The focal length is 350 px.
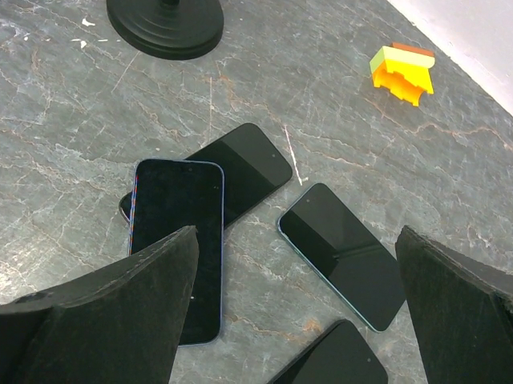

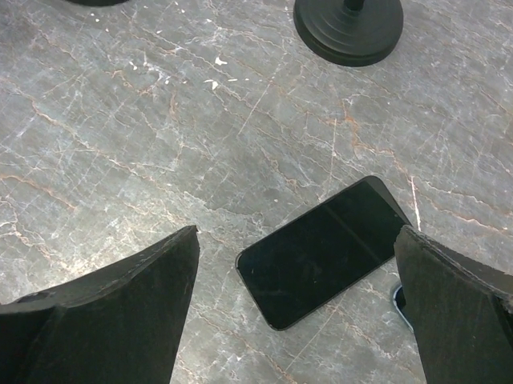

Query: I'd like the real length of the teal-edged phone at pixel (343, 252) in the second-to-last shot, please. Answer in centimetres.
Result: 14.5
